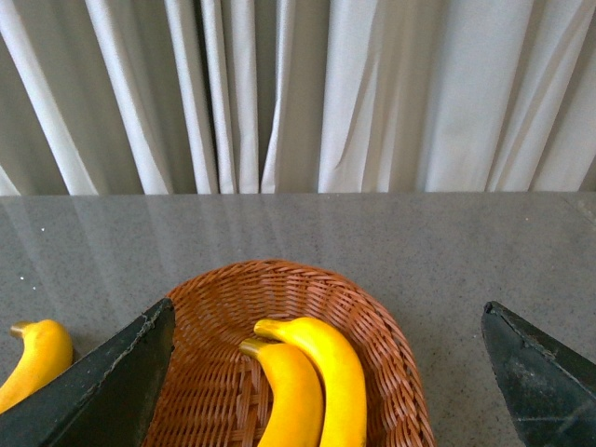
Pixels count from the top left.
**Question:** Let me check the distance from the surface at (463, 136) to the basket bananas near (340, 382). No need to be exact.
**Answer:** about 0.45 m

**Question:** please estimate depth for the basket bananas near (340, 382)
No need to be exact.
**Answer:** about 0.28 m

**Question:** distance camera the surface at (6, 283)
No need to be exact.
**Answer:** about 0.46 m

